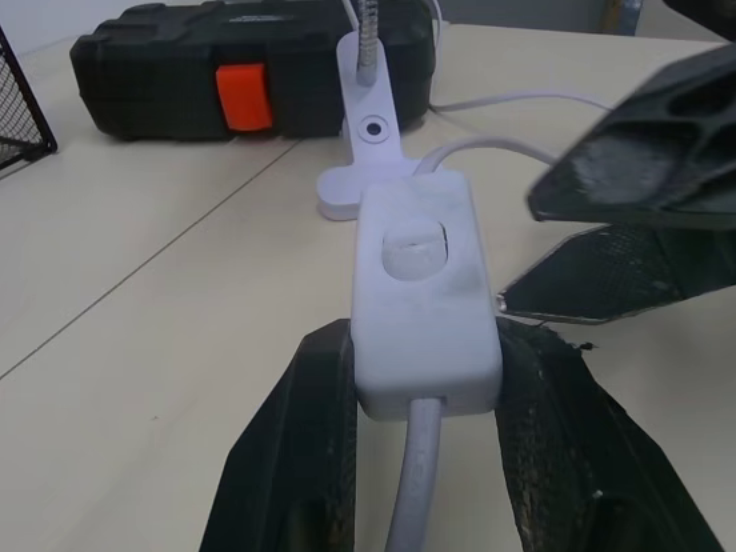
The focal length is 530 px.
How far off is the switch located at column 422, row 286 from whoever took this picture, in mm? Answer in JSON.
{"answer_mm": 91}
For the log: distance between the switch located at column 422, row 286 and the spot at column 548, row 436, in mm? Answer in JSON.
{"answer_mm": 34}
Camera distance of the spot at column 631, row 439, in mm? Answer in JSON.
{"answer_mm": 64}
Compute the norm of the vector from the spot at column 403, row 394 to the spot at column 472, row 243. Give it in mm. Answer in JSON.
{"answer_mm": 31}
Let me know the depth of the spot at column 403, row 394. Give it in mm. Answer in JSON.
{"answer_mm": 83}
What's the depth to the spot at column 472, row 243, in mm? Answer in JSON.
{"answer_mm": 96}
